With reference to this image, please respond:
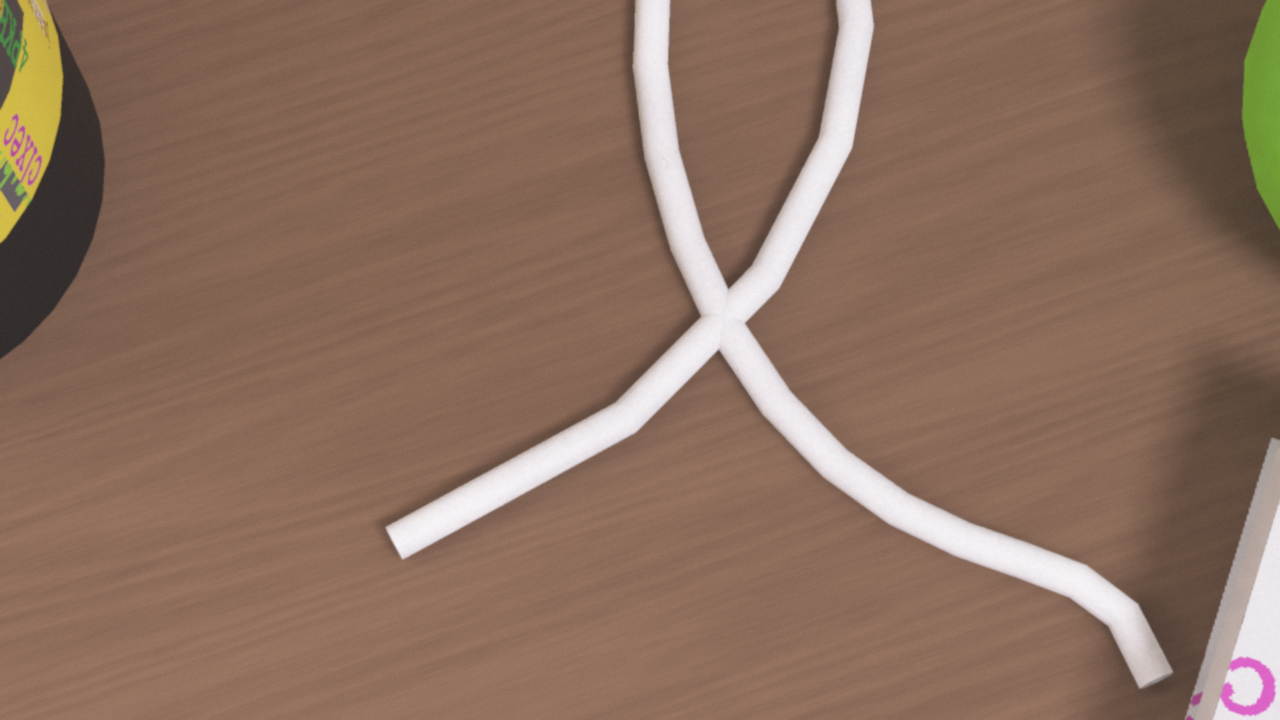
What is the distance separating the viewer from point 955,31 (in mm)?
520

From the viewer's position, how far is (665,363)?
49.5cm

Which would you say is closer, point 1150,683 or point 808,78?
point 1150,683

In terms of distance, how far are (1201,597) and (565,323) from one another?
0.124 metres

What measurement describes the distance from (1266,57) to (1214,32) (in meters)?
0.053

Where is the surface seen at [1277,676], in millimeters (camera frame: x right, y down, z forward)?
(104, 51, 450)

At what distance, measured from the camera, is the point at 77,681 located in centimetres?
48.4

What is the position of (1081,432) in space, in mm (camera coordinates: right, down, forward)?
(79, 13, 497)

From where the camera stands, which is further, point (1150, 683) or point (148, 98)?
point (148, 98)

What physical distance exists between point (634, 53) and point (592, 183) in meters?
0.026

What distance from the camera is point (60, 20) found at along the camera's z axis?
1.708 feet

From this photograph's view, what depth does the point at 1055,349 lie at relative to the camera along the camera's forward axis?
502 millimetres

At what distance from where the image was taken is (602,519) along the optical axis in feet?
1.616

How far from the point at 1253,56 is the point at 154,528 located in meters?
0.209

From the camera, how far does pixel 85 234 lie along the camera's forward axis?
503 millimetres

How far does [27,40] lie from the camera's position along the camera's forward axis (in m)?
0.447

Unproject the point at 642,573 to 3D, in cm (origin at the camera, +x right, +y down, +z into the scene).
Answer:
(0.0, 3.8, 49.0)

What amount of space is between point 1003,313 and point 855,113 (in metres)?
0.046

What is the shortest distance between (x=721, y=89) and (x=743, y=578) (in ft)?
0.306

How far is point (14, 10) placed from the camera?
1.435 ft
